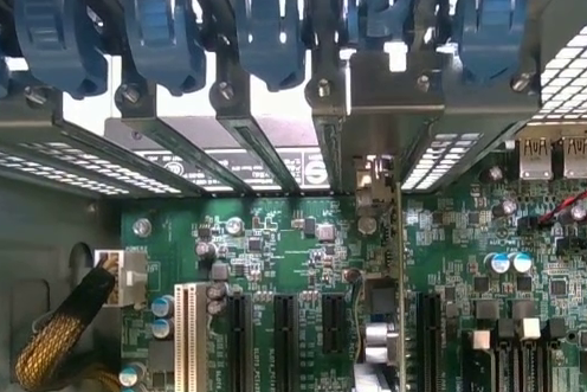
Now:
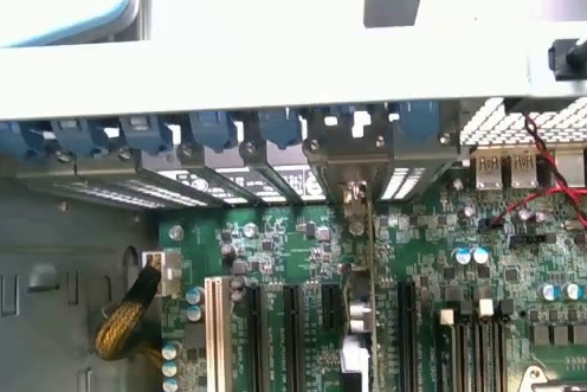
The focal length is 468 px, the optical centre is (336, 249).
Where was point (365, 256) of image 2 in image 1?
[379, 260]
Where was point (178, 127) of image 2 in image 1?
[118, 58]
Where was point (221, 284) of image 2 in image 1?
[196, 293]
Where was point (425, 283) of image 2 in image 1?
[451, 296]
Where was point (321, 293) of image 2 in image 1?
[321, 305]
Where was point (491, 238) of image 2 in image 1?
[534, 241]
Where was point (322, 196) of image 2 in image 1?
[325, 184]
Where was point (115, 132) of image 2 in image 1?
[20, 62]
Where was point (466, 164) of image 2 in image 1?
[510, 145]
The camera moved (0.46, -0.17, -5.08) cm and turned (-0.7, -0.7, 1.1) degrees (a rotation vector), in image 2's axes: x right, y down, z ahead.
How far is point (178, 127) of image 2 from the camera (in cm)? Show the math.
Same point in image 1: (118, 58)
Lens distortion: small
Corrected for the turn = (118, 58) rotated by (0.7, 0.7, -1.1) degrees = (120, 57)
Shift in y = 57 − 127 = -70 px
Pixels from centre = 57 − 249 = -192 px
Depth = (focal length × move down − pixels from centre × move ahead) / shift = (468 × (-0.17) − (-192) × (-5.08)) / (-70) = (-79.56 − 975.36) / (-70) = -1054.92 / (-70) = 15.1 cm
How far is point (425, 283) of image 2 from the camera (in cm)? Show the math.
Same point in image 1: (451, 296)
Lens distortion: small
Corrected for the turn = (451, 296) rotated by (0.7, 0.7, -1.1) degrees = (458, 288)
Shift in x = 458 − 425 = 33 px
Pixels from centre = 458 − 336 = 122 px
Depth = (focal length × move right − pixels from centre × move ahead) / shift = (468 × 0.46 − 122 × (-5.08)) / 33 = (215.28 − (-619.76)) / 33 = 835.04 / 33 = 25.3 cm
